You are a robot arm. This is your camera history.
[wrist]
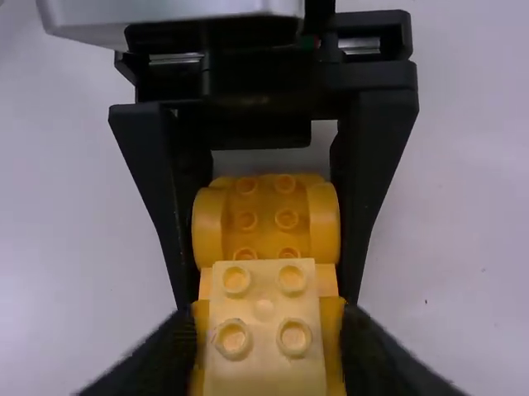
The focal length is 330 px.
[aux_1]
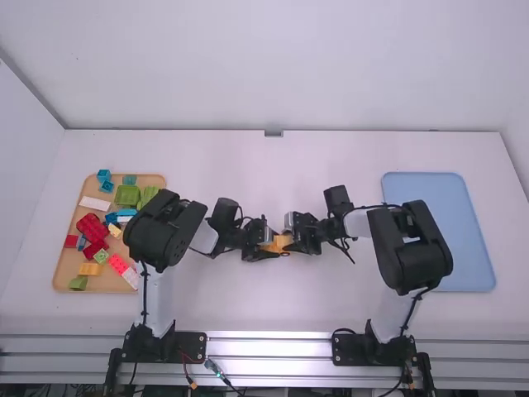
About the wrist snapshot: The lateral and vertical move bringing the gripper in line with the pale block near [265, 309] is 0.1cm left and 0.7cm up.
